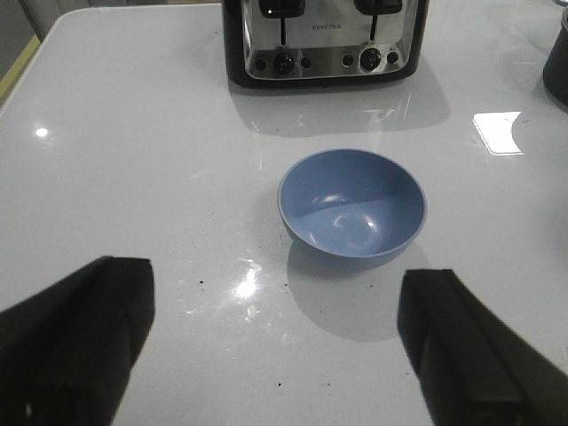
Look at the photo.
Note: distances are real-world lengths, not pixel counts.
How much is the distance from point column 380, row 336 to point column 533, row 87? ~44.7 centimetres
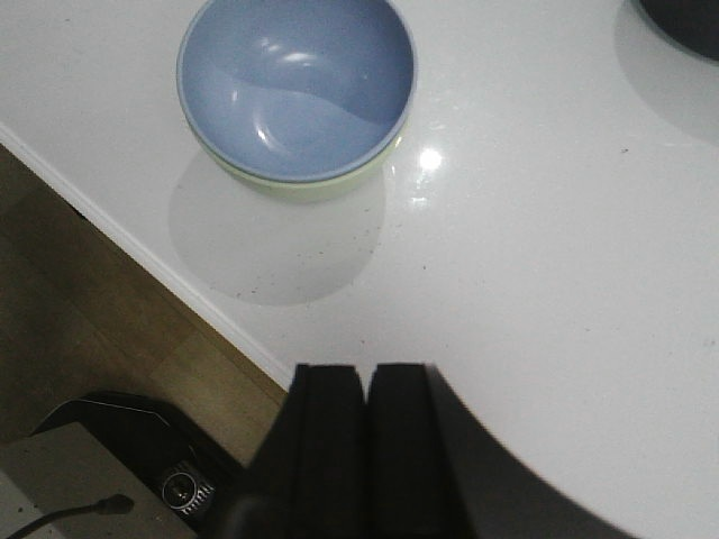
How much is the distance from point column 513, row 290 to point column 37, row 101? ~34.5 centimetres
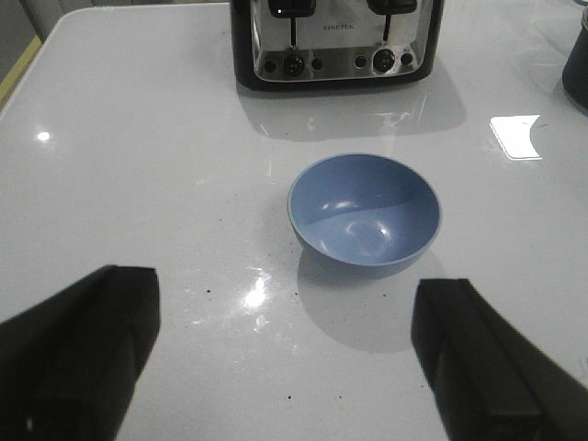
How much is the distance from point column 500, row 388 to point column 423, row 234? ~32.8 centimetres
